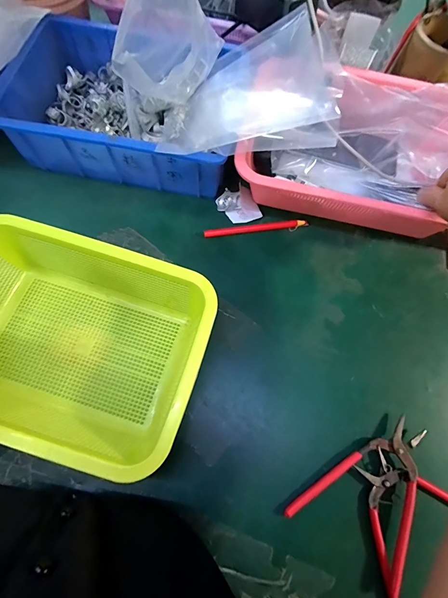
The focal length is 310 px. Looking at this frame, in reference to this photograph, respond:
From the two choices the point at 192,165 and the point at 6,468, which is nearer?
the point at 6,468

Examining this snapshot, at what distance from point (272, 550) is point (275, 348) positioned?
19.7 cm

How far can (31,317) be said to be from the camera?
0.367 m

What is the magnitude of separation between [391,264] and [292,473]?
291 mm

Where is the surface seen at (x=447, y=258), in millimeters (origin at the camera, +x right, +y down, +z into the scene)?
(301, -54, 423)

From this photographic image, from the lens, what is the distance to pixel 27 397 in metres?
0.331

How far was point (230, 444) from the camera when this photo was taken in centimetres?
33.3

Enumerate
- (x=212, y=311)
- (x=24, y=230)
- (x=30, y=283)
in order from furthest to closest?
(x=30, y=283), (x=24, y=230), (x=212, y=311)

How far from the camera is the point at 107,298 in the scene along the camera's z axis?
376mm

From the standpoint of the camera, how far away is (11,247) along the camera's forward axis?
346mm

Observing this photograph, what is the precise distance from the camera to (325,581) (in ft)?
0.977

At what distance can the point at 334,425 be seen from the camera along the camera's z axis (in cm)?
34.5

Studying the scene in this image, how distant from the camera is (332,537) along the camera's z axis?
0.310m

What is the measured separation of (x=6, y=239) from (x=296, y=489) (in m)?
0.403

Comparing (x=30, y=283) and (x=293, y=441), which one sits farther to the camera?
(x=30, y=283)

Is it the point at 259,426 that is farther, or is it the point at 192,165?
the point at 192,165

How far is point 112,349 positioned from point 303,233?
0.287 meters

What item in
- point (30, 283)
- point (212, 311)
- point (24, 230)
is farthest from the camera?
point (30, 283)

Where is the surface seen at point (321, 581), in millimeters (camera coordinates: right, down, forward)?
(92, 268, 298)

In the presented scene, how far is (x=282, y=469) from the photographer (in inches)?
12.92

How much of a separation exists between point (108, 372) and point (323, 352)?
0.249 m

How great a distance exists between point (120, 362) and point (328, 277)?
0.911ft

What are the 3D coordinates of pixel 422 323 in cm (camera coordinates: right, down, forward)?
(24.9, 3.1, 39.4)
